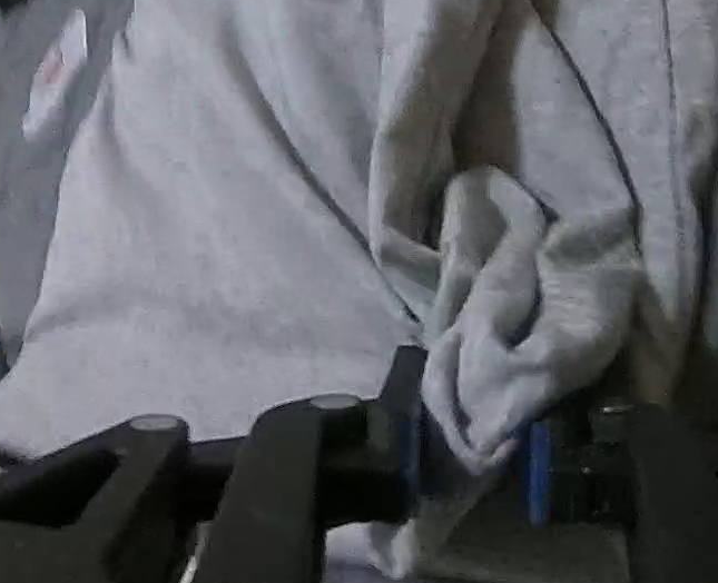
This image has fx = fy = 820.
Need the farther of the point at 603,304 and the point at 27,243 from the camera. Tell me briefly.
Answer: The point at 27,243 sits farther back.
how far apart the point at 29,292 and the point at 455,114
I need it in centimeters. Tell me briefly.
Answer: Approximately 26.3 centimeters.
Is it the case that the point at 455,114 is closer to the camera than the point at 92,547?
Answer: No
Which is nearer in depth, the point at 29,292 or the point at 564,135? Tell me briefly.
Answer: The point at 564,135.
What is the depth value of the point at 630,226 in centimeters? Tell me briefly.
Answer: Looks like 14.8 centimeters.
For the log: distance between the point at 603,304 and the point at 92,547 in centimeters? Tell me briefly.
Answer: Estimated: 9.1 centimeters.
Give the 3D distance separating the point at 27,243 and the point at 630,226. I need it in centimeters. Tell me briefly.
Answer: About 31.1 centimeters, straight-line.
